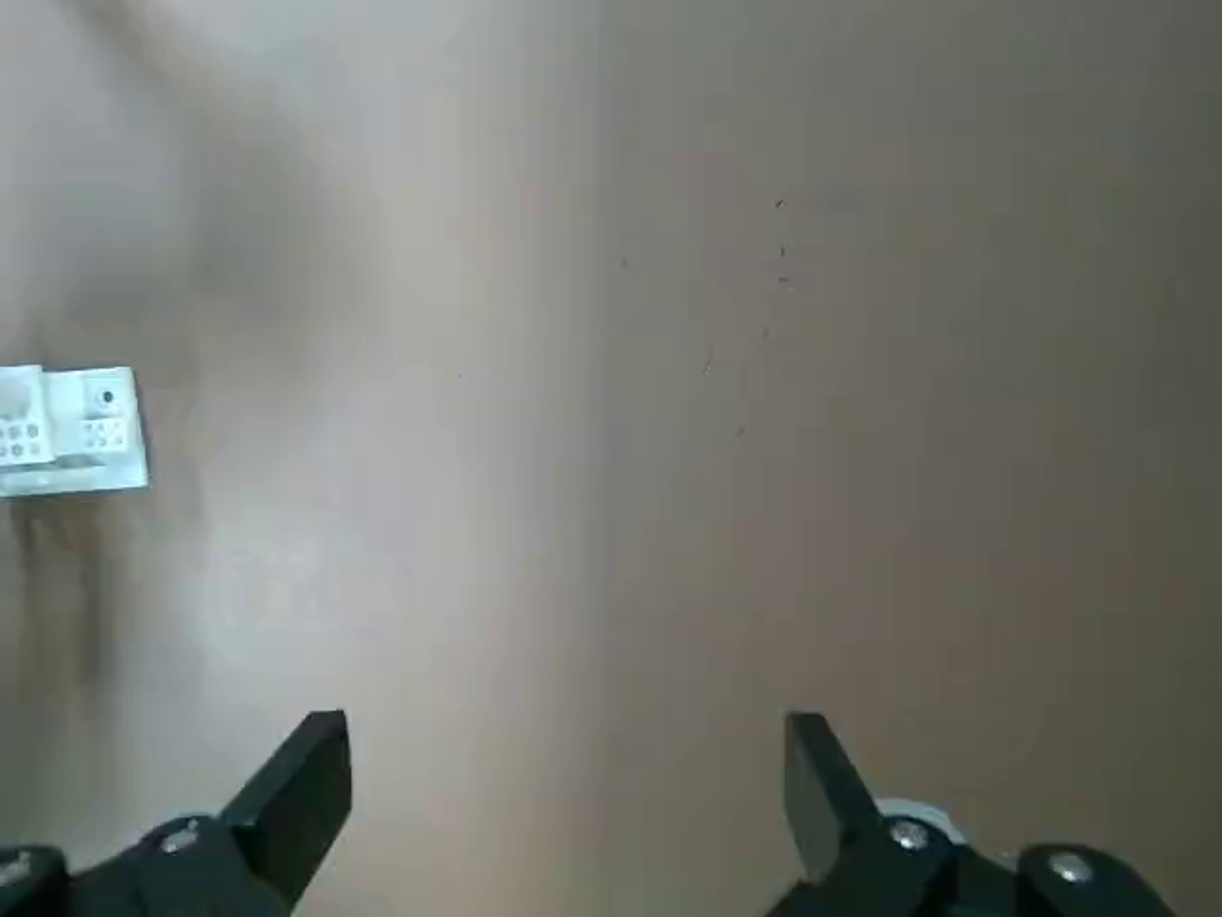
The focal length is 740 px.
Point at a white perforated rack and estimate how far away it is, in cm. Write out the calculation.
Position in the image: (69, 425)
Opposite edges: (74, 371), (74, 490)
Span in the image = 490 - 371 = 119 px
True span ≈ 9.9 cm
Depth = focal length * true span / span in the image = 740 * 9.9 / 119 = 61.6 cm
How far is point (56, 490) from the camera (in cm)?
61.9
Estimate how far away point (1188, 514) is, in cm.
56.7
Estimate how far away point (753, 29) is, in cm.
55.0
